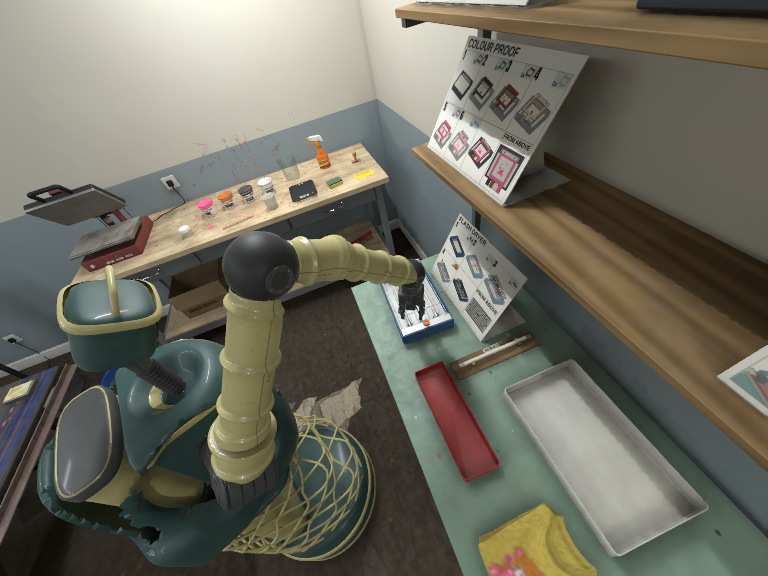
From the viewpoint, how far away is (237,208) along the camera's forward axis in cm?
201.5

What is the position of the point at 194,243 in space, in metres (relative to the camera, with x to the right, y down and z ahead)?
(-1.140, -0.268, 1.820)

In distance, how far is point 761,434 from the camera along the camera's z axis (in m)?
0.358

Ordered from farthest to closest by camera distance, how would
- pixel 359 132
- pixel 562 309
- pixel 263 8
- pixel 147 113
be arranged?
1. pixel 359 132
2. pixel 147 113
3. pixel 263 8
4. pixel 562 309

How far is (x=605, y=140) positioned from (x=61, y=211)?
250.2cm

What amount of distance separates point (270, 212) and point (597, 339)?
179.4 centimetres

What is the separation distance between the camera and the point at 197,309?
2.316 m

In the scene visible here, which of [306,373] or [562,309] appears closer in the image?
[562,309]

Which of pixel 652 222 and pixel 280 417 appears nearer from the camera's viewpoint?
pixel 652 222

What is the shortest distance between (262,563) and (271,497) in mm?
921

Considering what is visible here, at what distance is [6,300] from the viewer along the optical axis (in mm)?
2274

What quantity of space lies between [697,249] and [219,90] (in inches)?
93.55

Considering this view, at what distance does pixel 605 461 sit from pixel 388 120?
7.222 feet

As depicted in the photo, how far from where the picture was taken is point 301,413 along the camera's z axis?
76.04 inches

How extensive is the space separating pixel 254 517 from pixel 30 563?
1909 millimetres

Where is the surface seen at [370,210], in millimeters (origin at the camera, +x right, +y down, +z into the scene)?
(-120, -689, 2690)

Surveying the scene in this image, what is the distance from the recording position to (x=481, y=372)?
104.7 centimetres

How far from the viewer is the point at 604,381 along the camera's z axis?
954 mm

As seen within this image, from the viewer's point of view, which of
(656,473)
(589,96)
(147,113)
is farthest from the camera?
(147,113)

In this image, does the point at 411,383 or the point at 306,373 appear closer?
the point at 411,383

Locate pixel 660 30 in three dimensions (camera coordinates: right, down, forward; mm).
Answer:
(267, -248, 292)

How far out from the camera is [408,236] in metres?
2.820

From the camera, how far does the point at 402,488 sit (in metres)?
1.562
